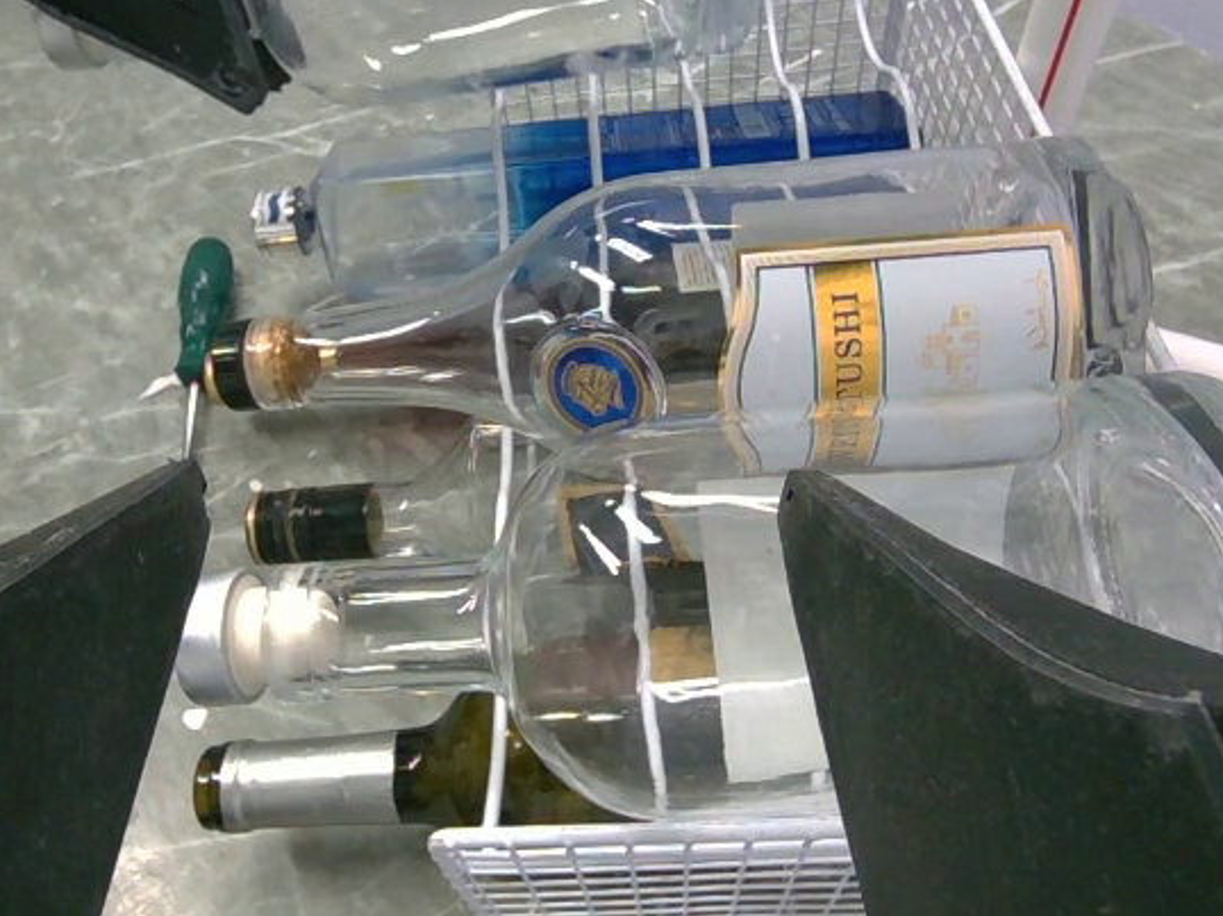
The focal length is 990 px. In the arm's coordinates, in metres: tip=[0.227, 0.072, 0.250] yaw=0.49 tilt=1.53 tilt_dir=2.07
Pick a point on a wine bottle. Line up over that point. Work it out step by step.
Wine bottle: at (737, 289)
Where the gripper would land: (541, 686)
Offset right in the image ~ 0.052 m
Offset up in the image ~ 0.091 m
Image right, in the arm's axes = (cos(yaw), sin(yaw)) = (cos(0.49), sin(0.49)) = (0.882, 0.471)
Image up, in the arm's axes = (-sin(yaw), cos(yaw)) = (-0.471, 0.882)
Move = offset right * image right + offset up * image up = 0.052 * (0.882, 0.471) + 0.091 * (-0.471, 0.882) = (0.003, 0.105) m
New position = tip + move = (0.227, 0.072) + (0.003, 0.105) = (0.230, 0.177) m
Distance to move = sqrt(0.003**2 + 0.105**2) = 0.105 m
Lined up to begin with (within 0.02 m)? 0.105 >= 0.02, so no
